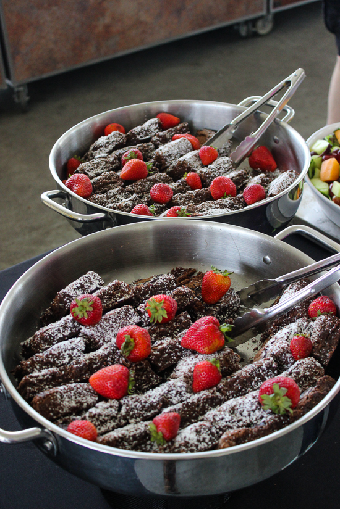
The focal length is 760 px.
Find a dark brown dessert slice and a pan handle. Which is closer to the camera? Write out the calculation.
Dark brown dessert slice: pixel (279, 419), depth ≈ 72.6 cm
Pan handle: pixel (67, 211), depth ≈ 93.0 cm
Compare the depths: 72.6 < 93.0
Closer: dark brown dessert slice
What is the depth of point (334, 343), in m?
0.788
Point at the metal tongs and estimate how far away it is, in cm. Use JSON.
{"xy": [250, 110], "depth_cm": 111.7}
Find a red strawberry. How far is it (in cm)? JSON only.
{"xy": [206, 335], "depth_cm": 79.9}
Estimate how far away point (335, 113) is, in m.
1.421
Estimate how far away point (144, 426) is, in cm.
73.6
